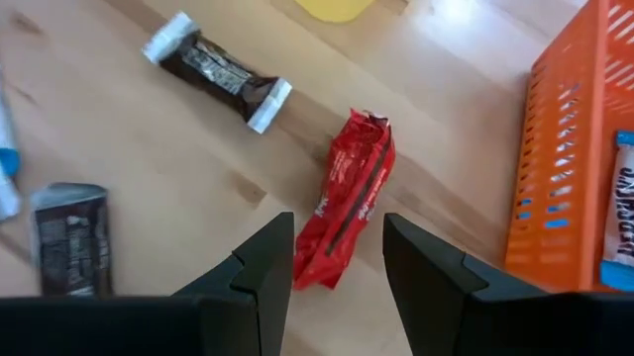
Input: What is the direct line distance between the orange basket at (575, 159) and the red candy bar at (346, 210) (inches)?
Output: roughly 4 in
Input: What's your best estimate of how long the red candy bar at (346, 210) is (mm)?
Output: roughly 81 mm
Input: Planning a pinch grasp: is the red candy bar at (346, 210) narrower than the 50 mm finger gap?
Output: yes
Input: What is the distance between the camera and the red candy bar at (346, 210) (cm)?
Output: roughly 14 cm
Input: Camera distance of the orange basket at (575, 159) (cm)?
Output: roughly 13 cm
